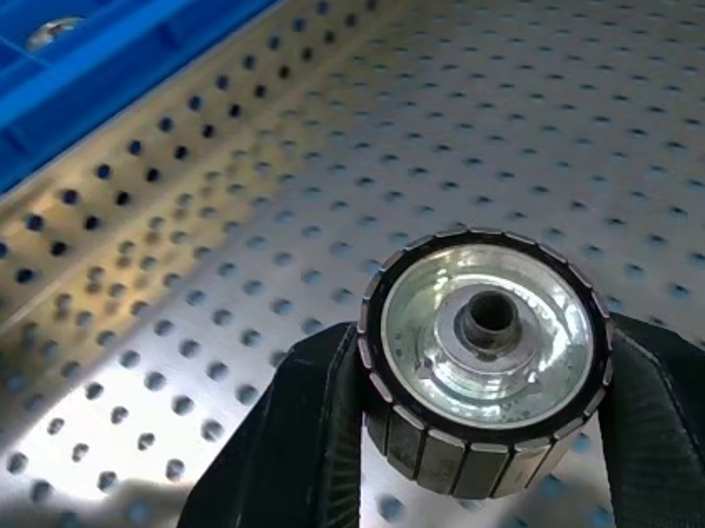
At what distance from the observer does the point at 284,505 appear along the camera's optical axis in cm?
6.2

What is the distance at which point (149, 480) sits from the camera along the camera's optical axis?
200 mm

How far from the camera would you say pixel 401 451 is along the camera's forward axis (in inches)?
3.67

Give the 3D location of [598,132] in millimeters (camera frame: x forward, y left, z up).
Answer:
(252, -96, 51)

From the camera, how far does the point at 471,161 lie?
0.849 ft

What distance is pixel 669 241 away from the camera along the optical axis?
0.700 feet

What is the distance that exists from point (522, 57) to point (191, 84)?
0.474 feet

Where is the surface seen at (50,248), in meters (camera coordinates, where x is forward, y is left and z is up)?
(0.251, 0.111, 0.006)

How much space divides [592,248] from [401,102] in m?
0.113

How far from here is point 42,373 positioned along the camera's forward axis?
230mm

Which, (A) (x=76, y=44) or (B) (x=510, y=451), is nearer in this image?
(B) (x=510, y=451)

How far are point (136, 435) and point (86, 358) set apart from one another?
0.127ft

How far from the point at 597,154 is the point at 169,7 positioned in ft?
0.573

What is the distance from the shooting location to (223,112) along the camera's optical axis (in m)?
0.286

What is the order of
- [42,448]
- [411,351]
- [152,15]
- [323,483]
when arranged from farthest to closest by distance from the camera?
[152,15]
[42,448]
[411,351]
[323,483]

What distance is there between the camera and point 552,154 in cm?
25.0

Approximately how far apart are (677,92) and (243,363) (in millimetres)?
198

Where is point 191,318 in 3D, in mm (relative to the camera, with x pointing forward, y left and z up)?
(237, 56, -19)

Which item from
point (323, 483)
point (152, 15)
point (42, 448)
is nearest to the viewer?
point (323, 483)

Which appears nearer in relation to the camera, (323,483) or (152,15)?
(323,483)

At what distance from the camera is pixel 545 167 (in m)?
0.246

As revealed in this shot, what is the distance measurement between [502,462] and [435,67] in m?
0.247
